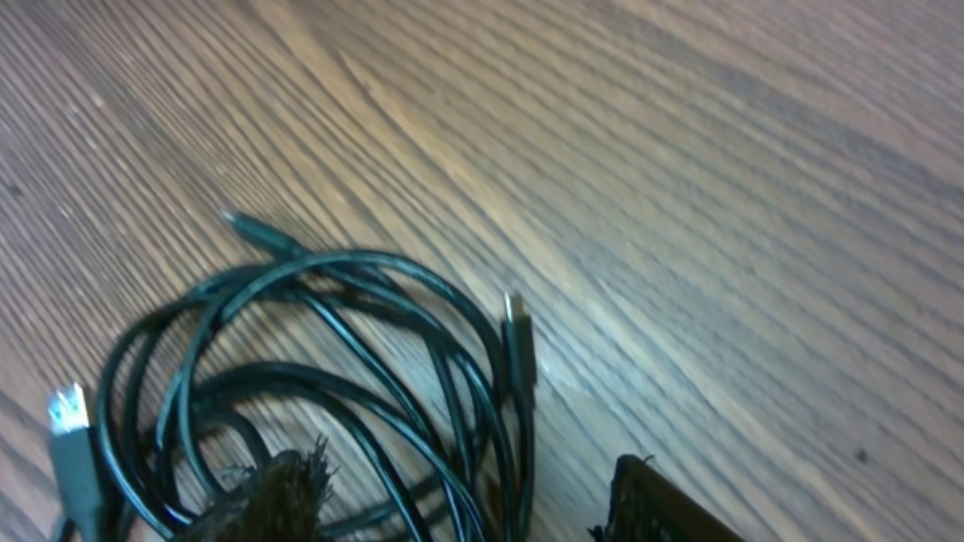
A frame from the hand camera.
Q: What is the lateral distance, with direction, from the gripper tips to the smooth black connector at pixel (81, 476)?
a: 12.2 cm right
b: 12.2 cm left
A: b
Q: Along the gripper's forward direction, how far do the fingertips have left to the smooth black connector at pixel (81, 476)?
a: 8.2 cm
b: 3.0 cm
c: 5.0 cm
A: c
